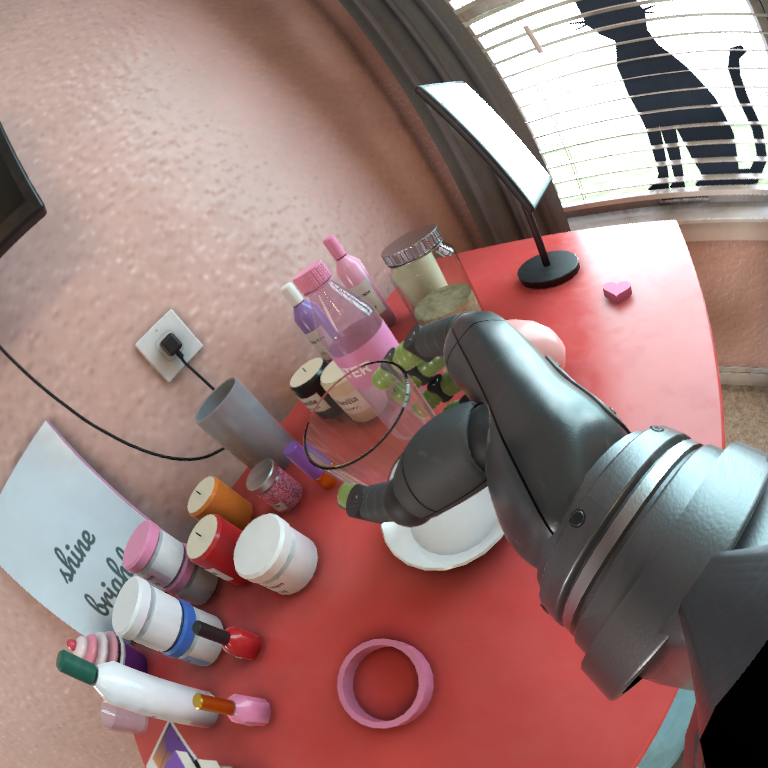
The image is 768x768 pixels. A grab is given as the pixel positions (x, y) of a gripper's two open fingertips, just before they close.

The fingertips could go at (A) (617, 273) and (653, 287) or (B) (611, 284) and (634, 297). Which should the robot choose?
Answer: B

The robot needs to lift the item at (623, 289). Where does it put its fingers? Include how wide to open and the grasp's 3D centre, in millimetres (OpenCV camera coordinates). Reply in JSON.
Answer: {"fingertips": [[596, 295], [639, 290]], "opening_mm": 57, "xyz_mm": [284, -111, 326]}

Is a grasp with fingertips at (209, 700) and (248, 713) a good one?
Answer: Yes

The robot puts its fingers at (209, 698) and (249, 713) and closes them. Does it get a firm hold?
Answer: Yes

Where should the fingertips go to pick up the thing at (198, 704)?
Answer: [[212, 723], [246, 692]]

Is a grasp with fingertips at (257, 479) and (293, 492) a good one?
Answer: No

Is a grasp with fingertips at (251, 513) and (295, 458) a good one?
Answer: Yes

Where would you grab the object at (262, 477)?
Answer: [[260, 509], [293, 467]]

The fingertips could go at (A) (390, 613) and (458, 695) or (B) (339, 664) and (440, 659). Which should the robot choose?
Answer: B

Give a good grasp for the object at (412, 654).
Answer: [[382, 737], [389, 628]]

